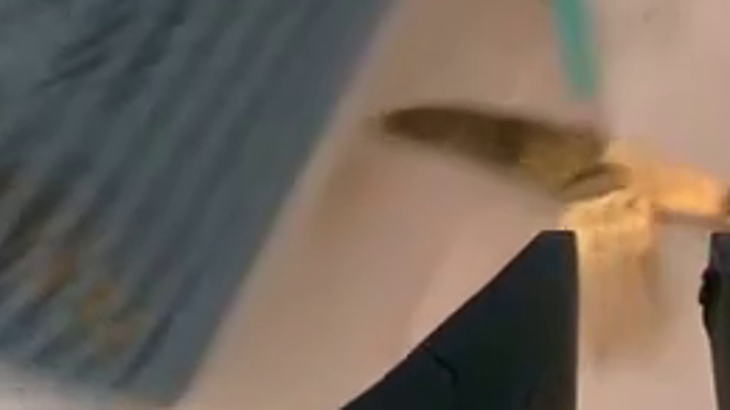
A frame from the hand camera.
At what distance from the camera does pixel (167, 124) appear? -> About 9.7 in.
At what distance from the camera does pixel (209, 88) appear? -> About 10.0 in.
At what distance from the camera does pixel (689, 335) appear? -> About 8.9 in.
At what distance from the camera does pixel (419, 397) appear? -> About 2.7 in.
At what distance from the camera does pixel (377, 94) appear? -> About 11.8 in.
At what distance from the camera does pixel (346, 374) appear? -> About 10.4 in.
